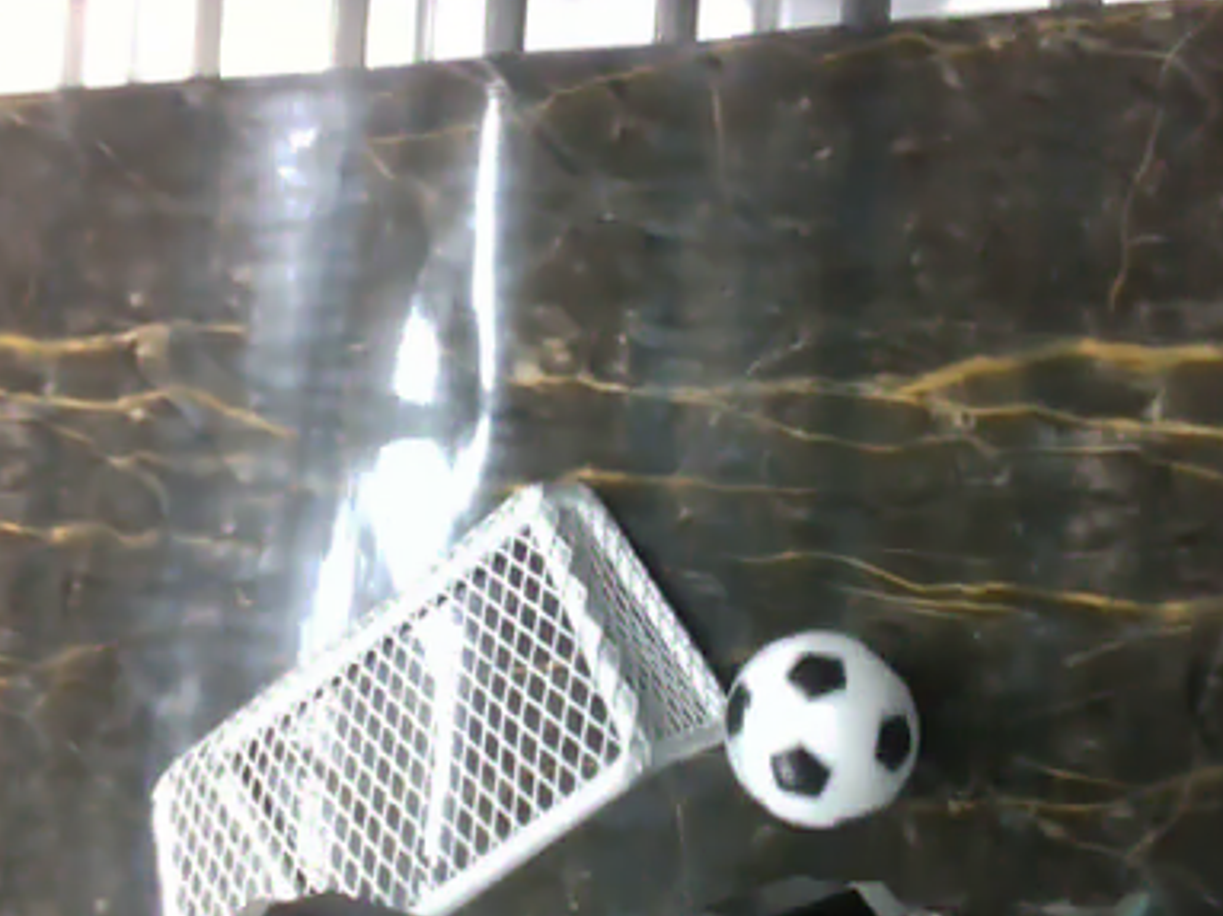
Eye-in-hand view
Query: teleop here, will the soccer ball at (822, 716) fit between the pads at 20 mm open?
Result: nope
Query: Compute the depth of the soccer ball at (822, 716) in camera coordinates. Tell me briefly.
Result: Looks like 256 mm.
